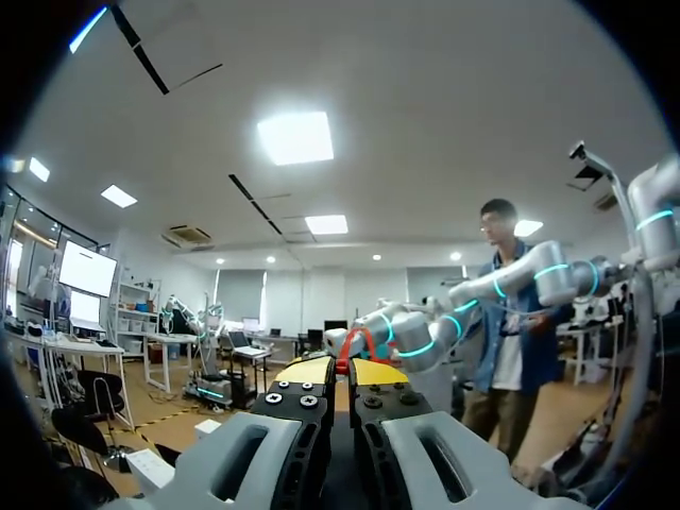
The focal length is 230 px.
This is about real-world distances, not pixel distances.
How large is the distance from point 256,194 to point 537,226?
4.916 metres

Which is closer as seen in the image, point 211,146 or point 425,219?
point 211,146

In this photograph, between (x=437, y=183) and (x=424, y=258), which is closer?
(x=437, y=183)

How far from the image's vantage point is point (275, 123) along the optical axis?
4.866ft

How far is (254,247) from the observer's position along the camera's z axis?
425.3cm

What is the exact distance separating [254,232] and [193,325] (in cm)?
195.6

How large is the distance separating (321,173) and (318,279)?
309.9cm

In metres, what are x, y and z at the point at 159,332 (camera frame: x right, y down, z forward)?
(-3.995, 1.493, 3.452)

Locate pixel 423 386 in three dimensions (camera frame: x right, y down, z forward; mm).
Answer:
(653, 1033, 1600)

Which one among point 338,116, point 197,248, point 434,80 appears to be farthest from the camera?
point 197,248

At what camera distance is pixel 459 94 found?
3.882ft

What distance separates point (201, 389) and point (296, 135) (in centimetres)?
293.7

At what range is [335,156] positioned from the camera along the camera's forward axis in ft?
6.657

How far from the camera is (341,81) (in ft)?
3.943

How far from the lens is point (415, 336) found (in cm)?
53.6

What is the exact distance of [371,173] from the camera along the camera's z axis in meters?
2.306

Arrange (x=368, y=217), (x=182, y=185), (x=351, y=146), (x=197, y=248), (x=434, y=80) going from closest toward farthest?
(x=434, y=80) < (x=351, y=146) < (x=182, y=185) < (x=368, y=217) < (x=197, y=248)

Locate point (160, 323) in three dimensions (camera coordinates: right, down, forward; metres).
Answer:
(-4.010, 1.322, 3.545)

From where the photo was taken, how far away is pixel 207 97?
1.133 meters

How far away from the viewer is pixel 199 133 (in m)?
1.471

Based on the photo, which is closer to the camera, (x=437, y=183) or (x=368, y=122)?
(x=368, y=122)

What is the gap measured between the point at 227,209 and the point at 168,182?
3.343ft

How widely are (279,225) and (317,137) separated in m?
2.033
